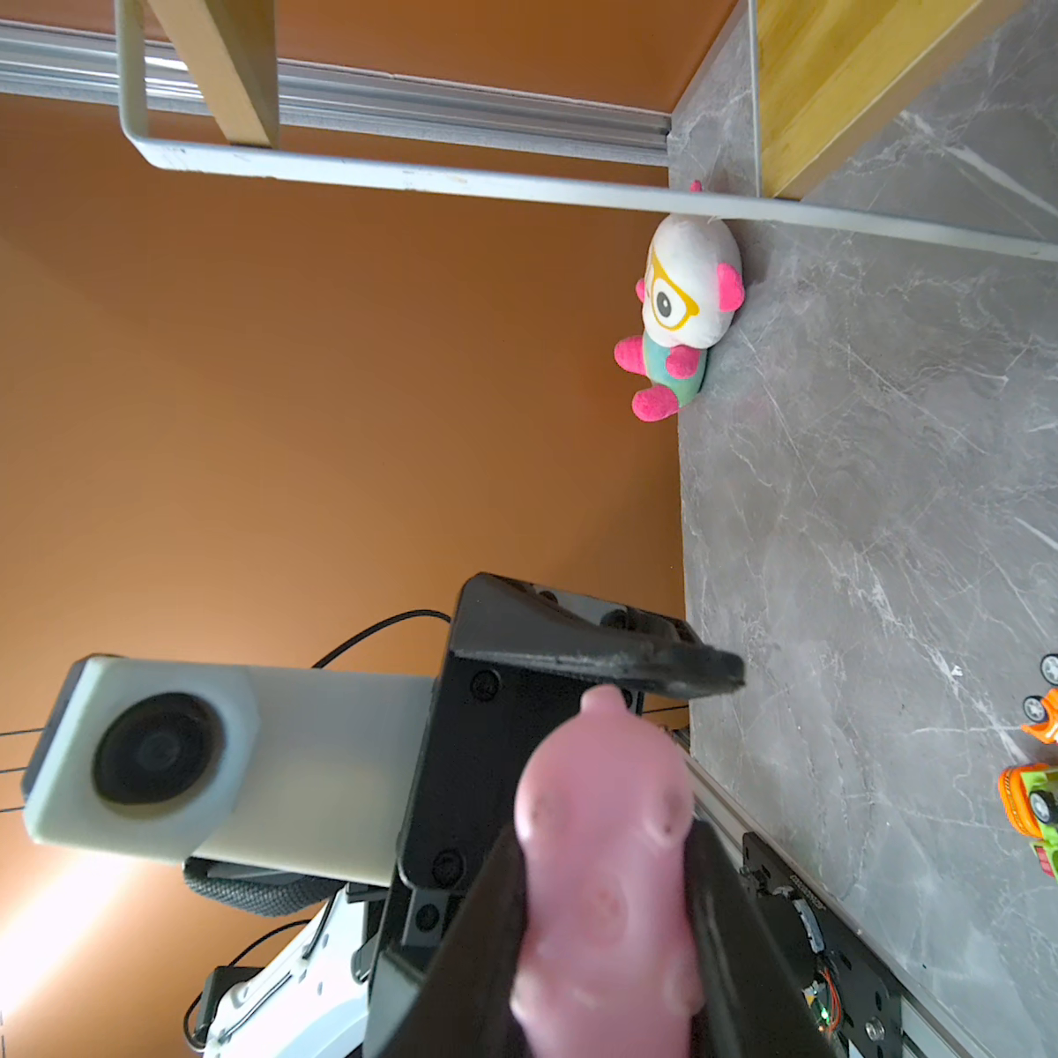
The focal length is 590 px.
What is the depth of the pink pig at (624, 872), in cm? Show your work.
Physical size ≈ 2.1 cm
Endpoints: (526, 872), (682, 872)
Size in the image = 682 - 526 = 156 px
Depth = focal length * physical size / size in the image = 590 * 2.1 / 156 = 7.9 cm
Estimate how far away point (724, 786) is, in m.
0.645
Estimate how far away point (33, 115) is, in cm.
58.5
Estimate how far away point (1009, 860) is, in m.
0.313
